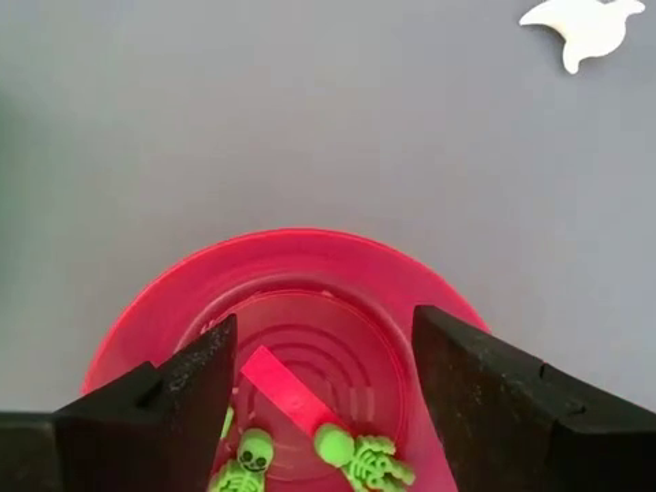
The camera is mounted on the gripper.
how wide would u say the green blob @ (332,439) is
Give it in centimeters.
approx. 1.3 centimeters
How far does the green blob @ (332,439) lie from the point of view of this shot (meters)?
approx. 0.143 meters
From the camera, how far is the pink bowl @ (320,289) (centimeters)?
approx. 15.4 centimeters
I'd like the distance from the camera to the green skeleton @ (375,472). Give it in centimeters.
approx. 14.3 centimeters
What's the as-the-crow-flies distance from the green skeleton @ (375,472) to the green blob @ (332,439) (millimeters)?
approx. 18 millimeters
